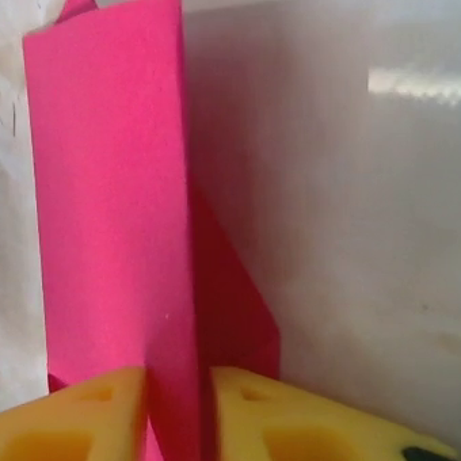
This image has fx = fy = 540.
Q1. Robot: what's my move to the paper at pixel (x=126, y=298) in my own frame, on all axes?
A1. 1.0 cm left; 0.9 cm up; 1.4 cm forward

